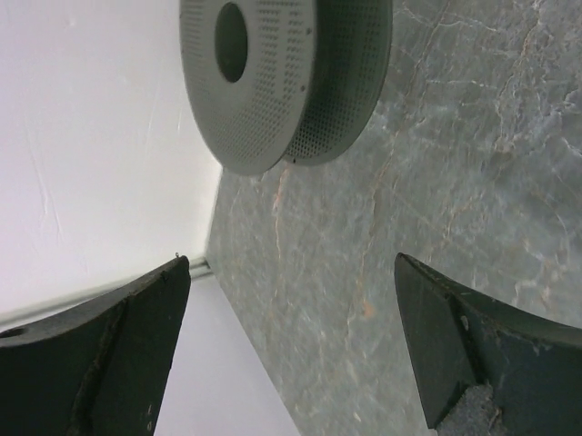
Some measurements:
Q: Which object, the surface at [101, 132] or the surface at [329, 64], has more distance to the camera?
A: The surface at [101, 132]
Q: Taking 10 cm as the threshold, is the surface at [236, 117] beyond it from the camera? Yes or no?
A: Yes
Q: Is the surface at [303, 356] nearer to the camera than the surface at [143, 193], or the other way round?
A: The surface at [303, 356]
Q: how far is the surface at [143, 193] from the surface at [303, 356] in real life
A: 29.5 cm
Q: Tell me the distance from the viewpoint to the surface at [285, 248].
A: 38.7 cm
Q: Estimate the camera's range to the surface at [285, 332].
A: 43.1 cm
